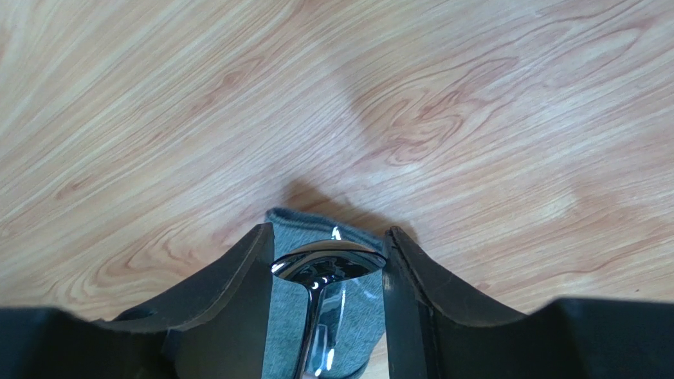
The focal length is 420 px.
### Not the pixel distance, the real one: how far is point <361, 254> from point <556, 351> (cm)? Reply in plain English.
As the crow flies, point <361, 254> to point <556, 351> is 10.4 cm.

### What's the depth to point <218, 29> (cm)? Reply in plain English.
Looking through the camera, point <218, 29> is about 22.2 cm away.

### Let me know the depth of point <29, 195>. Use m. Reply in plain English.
Looking through the camera, point <29, 195> is about 0.293 m away.

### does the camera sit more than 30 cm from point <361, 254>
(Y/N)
N

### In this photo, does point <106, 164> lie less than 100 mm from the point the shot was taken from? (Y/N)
N

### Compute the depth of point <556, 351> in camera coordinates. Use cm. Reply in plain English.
From the lens, point <556, 351> is about 4.0 cm away.

